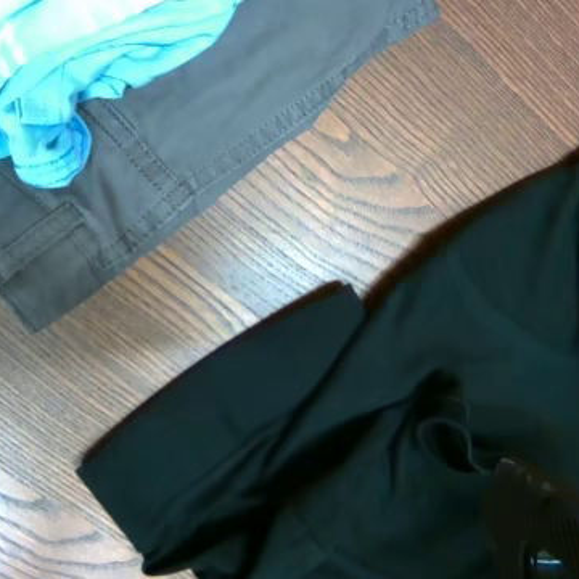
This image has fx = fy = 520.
Prompt: nearest to the jaws — the grey garment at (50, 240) or the cloth at (296, 467)?
Response: the grey garment

